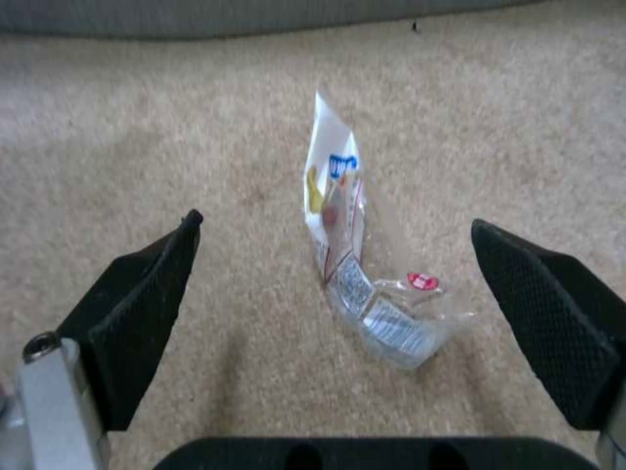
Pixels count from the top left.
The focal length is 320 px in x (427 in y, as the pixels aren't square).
Point column 202, row 401 lies at roughly 135 millimetres from the camera.
In this photo, of point column 23, row 213 and point column 512, row 83, the one closer to the camera is point column 23, row 213.
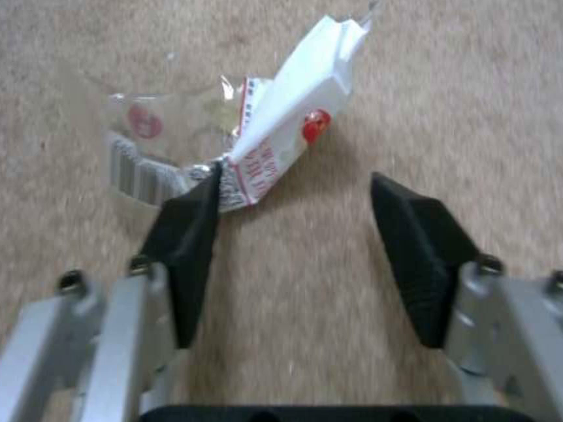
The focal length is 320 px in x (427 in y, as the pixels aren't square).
The red-white packet located at column 274, row 130 lies at roughly 124 millimetres from the camera.
In this photo, of point column 560, row 243 and point column 297, row 40, the one closer to the camera is point column 560, row 243.
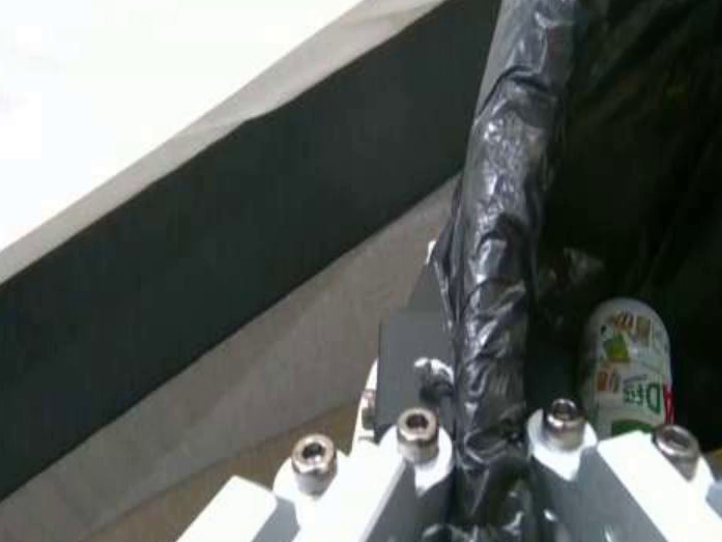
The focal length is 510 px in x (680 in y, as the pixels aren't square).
The white bed sheet located at column 100, row 70 lies at roughly 233 millimetres from the camera.
In this photo, of point column 189, row 443 and point column 266, row 144, the one closer to the camera is point column 266, row 144.
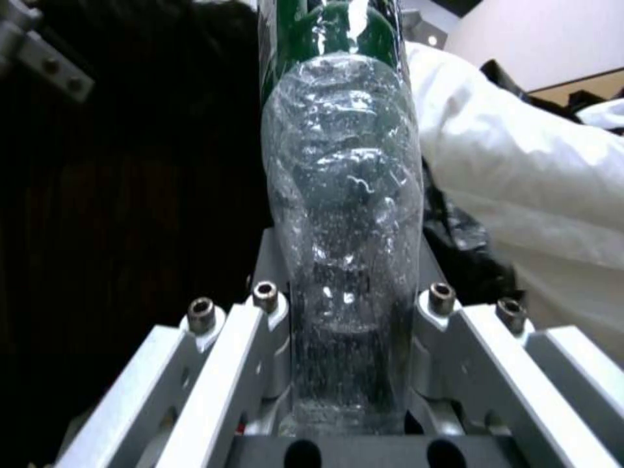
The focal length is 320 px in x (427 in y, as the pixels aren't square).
Point column 556, row 71 lies at roughly 1685 millimetres from the camera.
In this photo, of point column 426, row 66 and point column 504, row 45, the one closer to the camera is point column 426, row 66.
